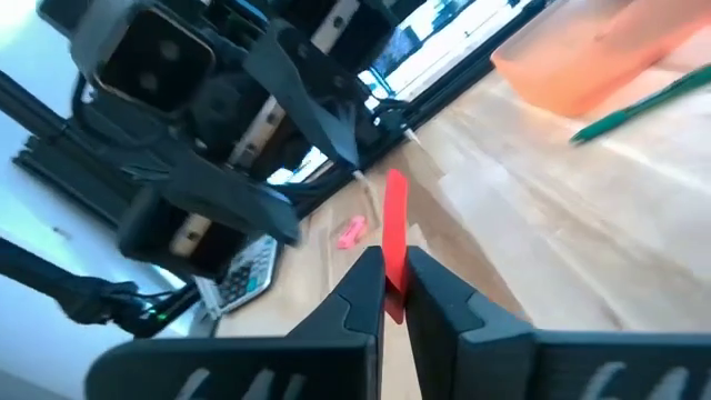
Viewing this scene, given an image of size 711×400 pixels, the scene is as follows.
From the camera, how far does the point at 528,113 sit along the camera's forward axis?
410 mm

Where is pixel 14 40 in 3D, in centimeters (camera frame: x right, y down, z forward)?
(-198.5, -91.3, 204.1)

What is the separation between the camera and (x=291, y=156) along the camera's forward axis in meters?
0.183

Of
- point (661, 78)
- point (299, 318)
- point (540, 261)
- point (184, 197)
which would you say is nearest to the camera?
point (184, 197)

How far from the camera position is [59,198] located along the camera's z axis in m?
2.685

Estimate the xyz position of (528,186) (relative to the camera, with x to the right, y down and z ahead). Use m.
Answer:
(0.154, -0.013, 0.331)

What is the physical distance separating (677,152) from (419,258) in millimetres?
269

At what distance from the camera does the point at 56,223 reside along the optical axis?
8.474ft

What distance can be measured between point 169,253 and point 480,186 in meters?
0.300

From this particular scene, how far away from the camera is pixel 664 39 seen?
1.064 feet

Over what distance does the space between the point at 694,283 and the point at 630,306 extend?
3.3cm

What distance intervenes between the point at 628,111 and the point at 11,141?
364.5cm

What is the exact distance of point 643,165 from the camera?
0.266m

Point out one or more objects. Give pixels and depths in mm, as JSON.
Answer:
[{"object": "red eraser", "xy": [391, 227], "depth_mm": 109}]

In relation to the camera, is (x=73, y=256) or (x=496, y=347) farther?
(x=73, y=256)

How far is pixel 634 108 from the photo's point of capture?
0.304 metres

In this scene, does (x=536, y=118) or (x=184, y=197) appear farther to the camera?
(x=536, y=118)

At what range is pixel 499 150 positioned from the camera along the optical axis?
0.399 metres
